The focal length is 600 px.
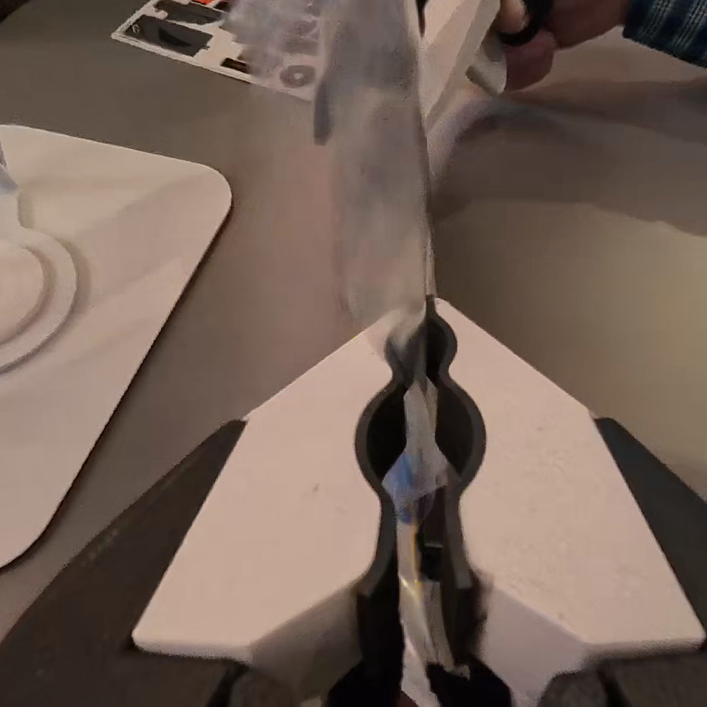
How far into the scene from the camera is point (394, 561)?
0.253 ft

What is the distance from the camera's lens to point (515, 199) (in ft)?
1.05

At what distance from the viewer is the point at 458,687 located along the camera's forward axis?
0.20 meters

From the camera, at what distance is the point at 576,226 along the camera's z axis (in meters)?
0.31

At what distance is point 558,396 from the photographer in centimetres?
9.7

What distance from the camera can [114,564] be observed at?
7.5 cm

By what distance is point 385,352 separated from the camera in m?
0.11

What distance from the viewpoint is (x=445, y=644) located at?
0.21 m

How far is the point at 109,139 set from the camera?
366 millimetres

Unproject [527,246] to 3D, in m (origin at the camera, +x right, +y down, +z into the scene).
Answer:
(0.094, -0.055, 0.302)
